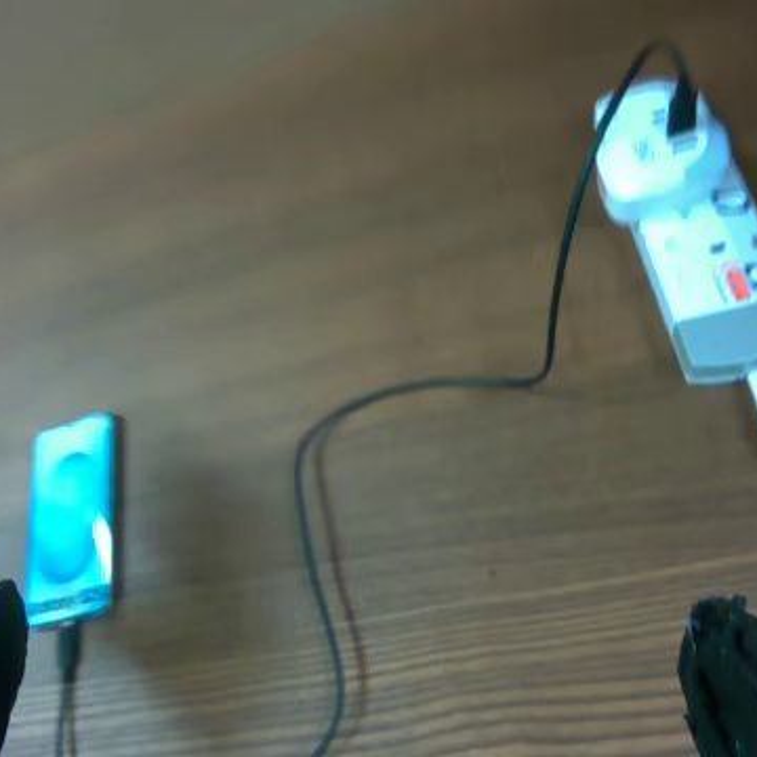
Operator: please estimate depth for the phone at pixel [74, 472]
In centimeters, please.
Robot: 48.9 cm.
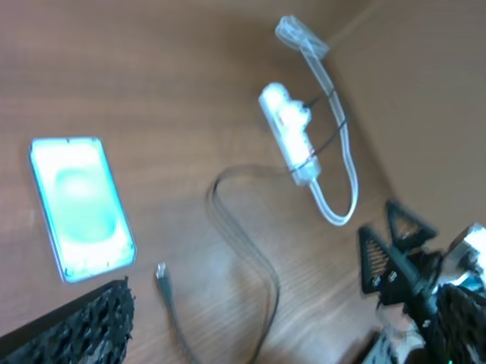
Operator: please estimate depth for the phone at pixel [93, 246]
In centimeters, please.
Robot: 33.8 cm.
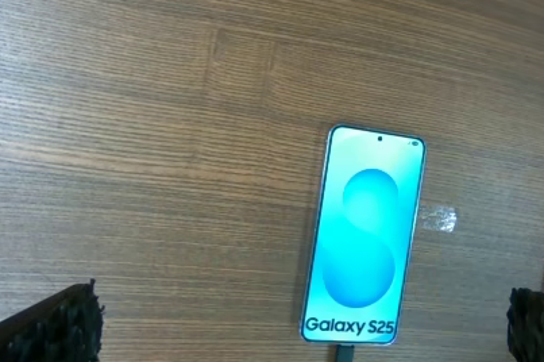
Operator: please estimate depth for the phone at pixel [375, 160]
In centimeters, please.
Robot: 29.5 cm.
